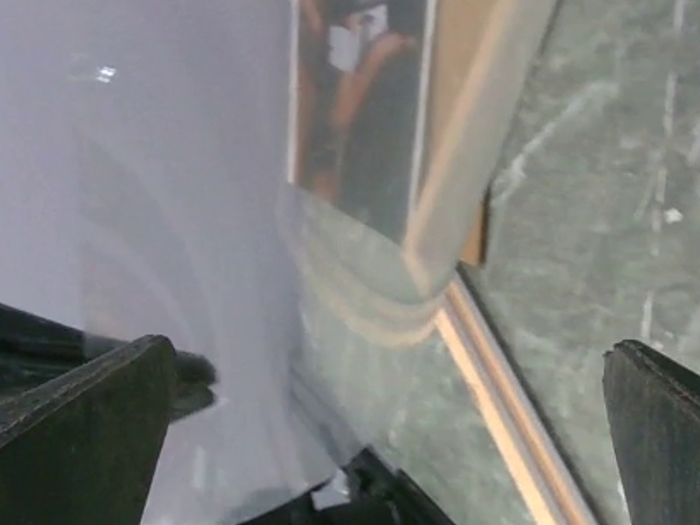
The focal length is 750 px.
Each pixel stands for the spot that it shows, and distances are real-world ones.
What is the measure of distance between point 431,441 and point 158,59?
44.5 cm

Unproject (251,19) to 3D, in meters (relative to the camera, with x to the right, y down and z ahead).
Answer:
(-0.097, -0.242, 0.753)

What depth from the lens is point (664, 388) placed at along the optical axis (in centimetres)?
10.9

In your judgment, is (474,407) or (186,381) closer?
(186,381)

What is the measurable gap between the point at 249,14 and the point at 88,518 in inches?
27.54

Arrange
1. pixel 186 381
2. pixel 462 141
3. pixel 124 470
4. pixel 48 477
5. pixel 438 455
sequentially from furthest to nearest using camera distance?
pixel 438 455, pixel 462 141, pixel 186 381, pixel 124 470, pixel 48 477

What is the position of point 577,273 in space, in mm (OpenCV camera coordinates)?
(120, 6, 384)

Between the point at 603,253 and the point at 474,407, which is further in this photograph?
the point at 474,407

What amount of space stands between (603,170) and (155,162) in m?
0.51

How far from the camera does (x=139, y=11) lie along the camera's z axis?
2.349 feet

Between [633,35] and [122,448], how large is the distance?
0.30 m

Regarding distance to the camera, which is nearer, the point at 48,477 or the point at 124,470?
the point at 48,477

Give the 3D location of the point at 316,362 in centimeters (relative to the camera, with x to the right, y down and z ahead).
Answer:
(-3.4, 10.6, 79.6)

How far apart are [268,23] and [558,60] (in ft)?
1.45

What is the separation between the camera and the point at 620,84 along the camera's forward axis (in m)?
0.34

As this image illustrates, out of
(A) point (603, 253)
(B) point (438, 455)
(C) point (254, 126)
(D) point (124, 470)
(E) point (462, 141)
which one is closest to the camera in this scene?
(D) point (124, 470)

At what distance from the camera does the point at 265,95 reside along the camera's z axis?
2.536ft

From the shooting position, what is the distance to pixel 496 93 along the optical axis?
43.7cm

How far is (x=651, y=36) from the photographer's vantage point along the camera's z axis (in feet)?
1.06

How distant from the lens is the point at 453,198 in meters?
0.49

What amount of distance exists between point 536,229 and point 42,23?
509mm

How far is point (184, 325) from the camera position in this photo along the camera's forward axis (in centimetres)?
80.1

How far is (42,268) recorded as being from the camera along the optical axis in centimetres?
73.6
